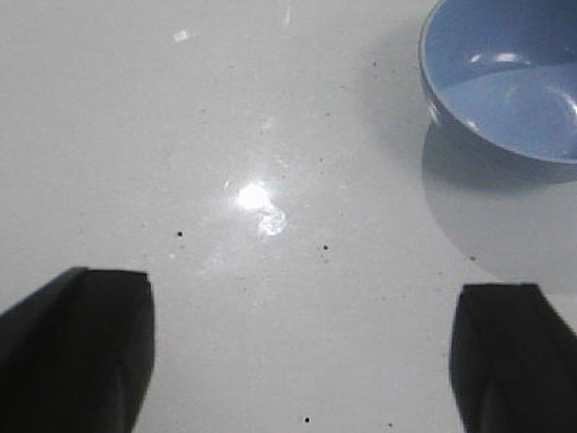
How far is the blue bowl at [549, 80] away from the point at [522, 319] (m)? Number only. 0.352
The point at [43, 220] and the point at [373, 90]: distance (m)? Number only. 0.203
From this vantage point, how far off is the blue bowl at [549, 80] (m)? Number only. 0.416
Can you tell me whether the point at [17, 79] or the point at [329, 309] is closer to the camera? point at [329, 309]
